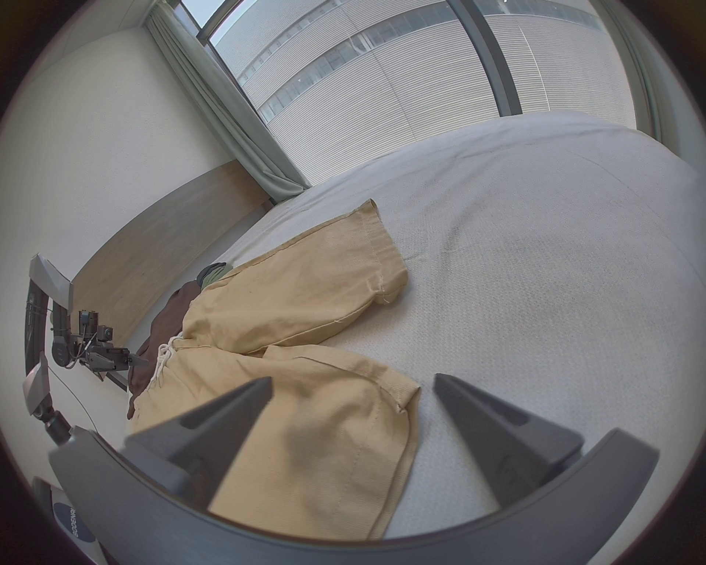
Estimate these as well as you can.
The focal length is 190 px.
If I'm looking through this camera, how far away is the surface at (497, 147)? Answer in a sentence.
The distance between the lens and the surface at (497, 147) is 0.27 meters.

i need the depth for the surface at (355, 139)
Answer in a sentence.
Along the camera's viewing axis, the surface at (355, 139) is 0.96 meters out.

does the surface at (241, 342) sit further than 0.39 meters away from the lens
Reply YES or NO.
NO

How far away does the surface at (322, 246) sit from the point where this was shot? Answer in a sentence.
The surface at (322, 246) lies at roughly 0.25 meters from the camera.

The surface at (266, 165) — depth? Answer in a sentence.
The surface at (266, 165) is at a depth of 1.06 meters.

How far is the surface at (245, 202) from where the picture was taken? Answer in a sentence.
The distance from the camera to the surface at (245, 202) is 1.13 meters.

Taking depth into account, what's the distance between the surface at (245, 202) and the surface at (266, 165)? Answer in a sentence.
The real-world distance between the surface at (245, 202) and the surface at (266, 165) is approximately 0.29 meters.

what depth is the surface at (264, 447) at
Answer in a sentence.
The camera is separated from the surface at (264, 447) by 0.09 meters.

